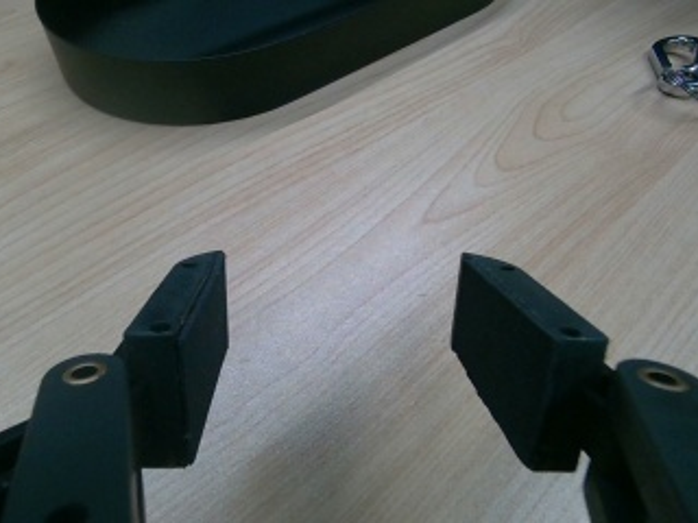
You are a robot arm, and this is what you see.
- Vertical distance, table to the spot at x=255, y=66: 2 cm
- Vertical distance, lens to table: 13 cm
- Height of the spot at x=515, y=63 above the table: 0 cm
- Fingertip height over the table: 4 cm
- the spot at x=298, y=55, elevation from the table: 2 cm
